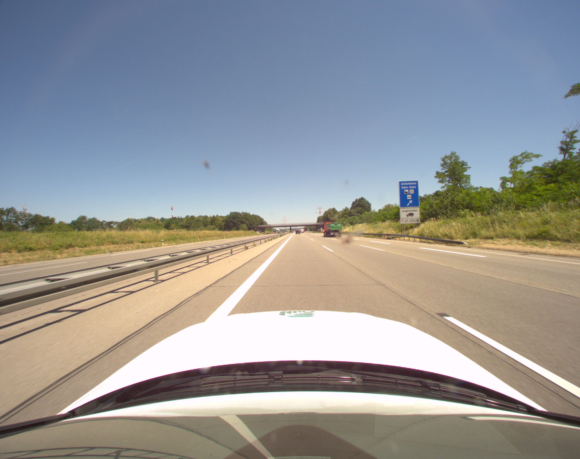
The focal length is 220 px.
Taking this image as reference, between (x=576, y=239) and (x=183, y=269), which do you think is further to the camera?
(x=576, y=239)

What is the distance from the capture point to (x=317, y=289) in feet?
18.4

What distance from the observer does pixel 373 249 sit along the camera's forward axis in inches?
656

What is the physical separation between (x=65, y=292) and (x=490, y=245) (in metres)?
22.6

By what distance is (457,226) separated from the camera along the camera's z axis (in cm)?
2331

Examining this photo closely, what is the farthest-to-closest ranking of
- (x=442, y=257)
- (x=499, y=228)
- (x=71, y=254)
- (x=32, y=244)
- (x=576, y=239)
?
(x=71, y=254) → (x=32, y=244) → (x=499, y=228) → (x=576, y=239) → (x=442, y=257)

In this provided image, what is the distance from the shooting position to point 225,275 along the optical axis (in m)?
7.43

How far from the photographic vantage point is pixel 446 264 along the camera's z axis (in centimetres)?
917

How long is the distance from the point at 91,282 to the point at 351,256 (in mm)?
10770

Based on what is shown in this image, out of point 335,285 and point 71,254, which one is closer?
point 335,285

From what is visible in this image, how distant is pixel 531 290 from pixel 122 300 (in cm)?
957

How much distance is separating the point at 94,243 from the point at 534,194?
5071 cm

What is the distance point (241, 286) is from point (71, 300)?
387 centimetres

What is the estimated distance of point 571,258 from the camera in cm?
1069

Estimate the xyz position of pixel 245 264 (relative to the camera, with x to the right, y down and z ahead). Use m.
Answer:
(-2.25, 1.64, 10.11)

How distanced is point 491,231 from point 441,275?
652 inches

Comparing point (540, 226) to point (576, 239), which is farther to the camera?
point (540, 226)

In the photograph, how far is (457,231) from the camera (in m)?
22.4

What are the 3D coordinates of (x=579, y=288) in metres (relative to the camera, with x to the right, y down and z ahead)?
(6.98, 1.46, 5.31)

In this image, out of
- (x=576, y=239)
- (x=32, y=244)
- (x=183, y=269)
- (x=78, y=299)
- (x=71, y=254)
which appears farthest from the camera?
(x=71, y=254)

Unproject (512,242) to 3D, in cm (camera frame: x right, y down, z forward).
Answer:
(1552, 99, 1544)

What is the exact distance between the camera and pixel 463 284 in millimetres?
5880

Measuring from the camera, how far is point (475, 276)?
6.85 metres
